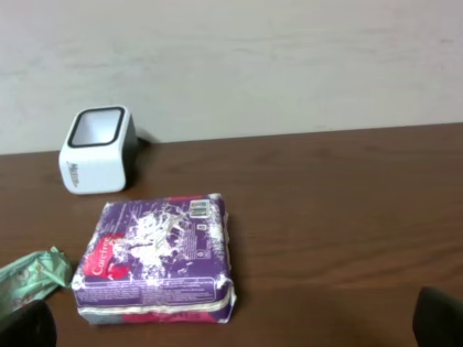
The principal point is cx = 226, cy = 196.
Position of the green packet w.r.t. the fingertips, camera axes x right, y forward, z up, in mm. [-188, 237, -44]
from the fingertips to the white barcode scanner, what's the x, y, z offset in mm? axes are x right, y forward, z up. [-166, 371, 93]
